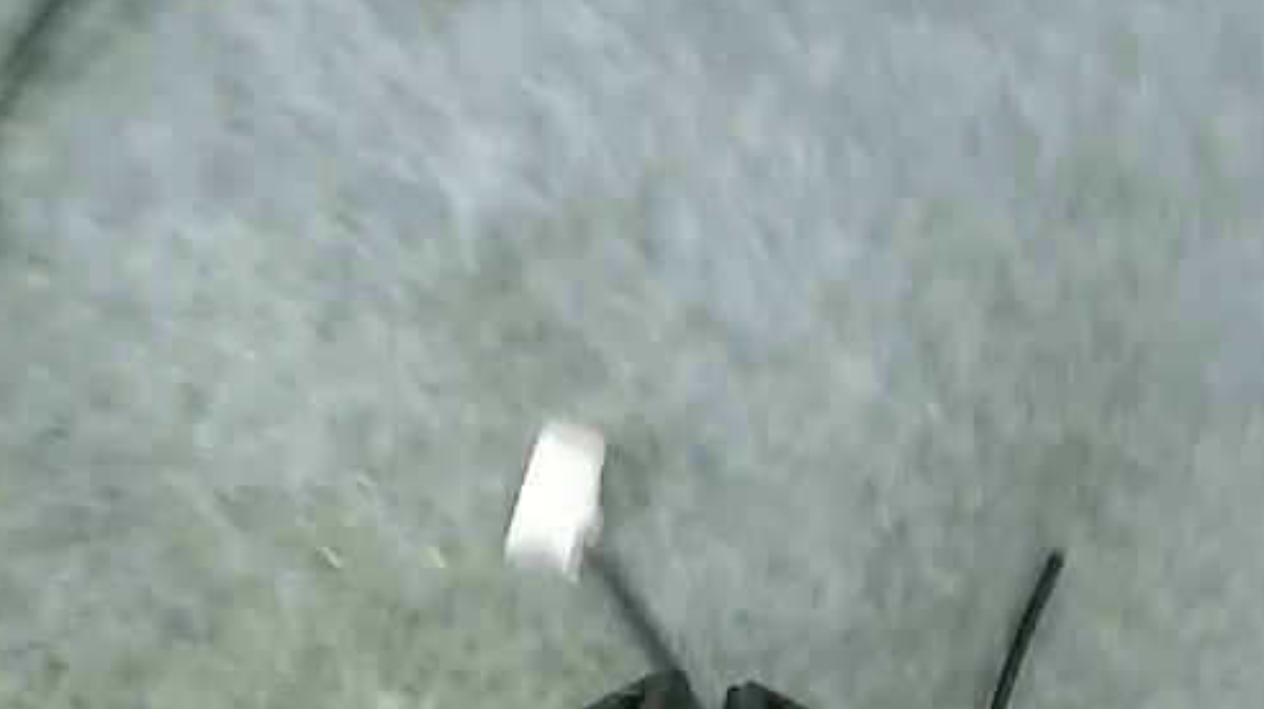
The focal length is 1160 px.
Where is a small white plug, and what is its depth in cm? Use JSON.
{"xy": [553, 527], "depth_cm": 27.4}
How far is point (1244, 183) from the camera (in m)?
0.324
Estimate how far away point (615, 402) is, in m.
0.275
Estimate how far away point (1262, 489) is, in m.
0.339
